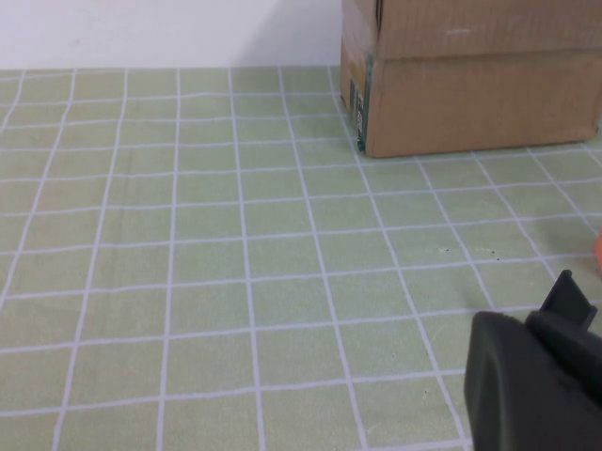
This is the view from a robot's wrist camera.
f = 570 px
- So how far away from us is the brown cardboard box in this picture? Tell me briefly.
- Roughly 42.2 centimeters.
